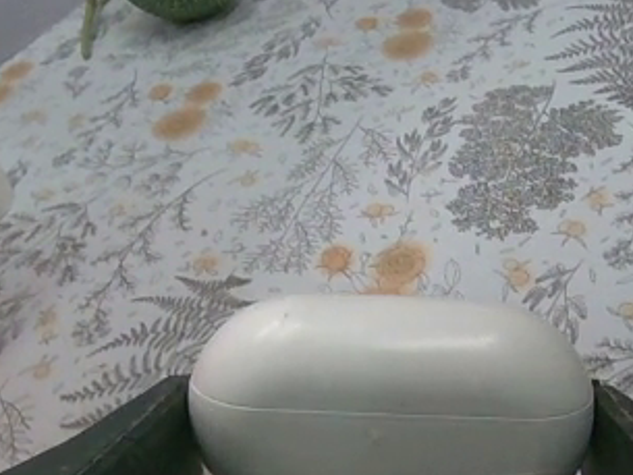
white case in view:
Yes.
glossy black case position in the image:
Not in frame.
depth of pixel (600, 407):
12.9 centimetres.
